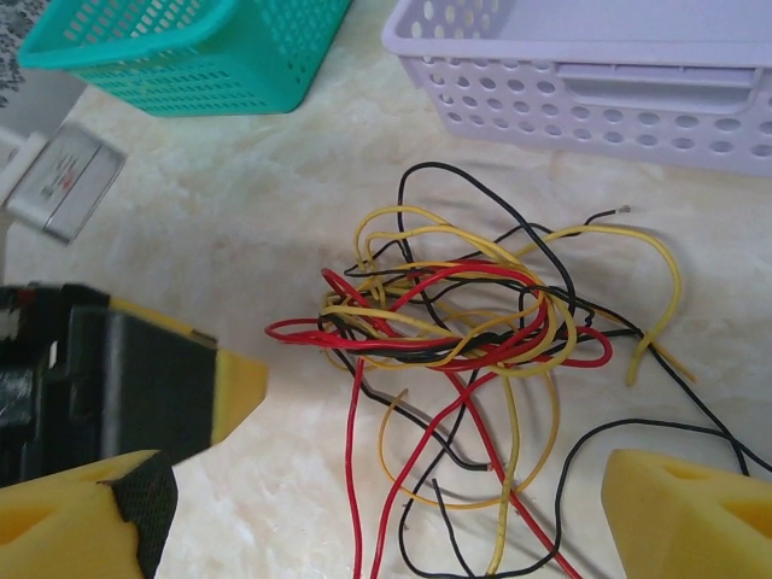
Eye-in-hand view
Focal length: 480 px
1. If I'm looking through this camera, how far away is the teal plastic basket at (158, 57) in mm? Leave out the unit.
321
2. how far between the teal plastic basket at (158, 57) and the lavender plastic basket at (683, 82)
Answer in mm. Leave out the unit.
316
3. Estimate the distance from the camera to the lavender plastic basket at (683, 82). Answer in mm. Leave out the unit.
171
